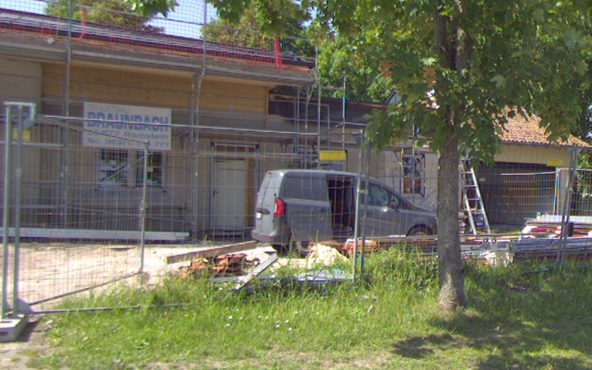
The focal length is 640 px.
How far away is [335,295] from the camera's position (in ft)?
24.0

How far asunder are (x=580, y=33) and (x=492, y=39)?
0.96m

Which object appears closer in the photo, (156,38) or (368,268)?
(368,268)

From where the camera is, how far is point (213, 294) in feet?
23.3

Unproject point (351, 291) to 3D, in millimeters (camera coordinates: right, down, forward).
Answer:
(646, 1177, 7377)

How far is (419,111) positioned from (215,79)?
14049 millimetres

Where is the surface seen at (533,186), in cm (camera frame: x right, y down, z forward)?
(1036, 5, 2673)

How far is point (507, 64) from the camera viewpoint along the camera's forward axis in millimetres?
6770

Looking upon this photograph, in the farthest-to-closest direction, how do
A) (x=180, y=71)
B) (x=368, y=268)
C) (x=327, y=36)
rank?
(x=180, y=71) > (x=327, y=36) > (x=368, y=268)

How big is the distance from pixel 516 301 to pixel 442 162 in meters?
1.85

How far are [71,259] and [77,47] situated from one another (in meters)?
5.95

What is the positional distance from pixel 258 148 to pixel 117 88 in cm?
427

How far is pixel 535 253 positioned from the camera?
9.62 metres

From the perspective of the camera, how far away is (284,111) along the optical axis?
21.0 metres

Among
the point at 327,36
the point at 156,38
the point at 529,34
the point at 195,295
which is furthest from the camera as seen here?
the point at 156,38

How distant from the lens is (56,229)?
15.8 meters

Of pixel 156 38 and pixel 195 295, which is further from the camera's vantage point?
pixel 156 38

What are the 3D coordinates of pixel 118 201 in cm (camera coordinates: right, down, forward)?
(-446, 42, 1791)

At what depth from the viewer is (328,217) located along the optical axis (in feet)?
48.5

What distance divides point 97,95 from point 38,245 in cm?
610

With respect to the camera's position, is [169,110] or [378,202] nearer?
[378,202]

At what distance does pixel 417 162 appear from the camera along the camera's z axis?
22.8 metres

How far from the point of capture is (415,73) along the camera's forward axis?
244 inches
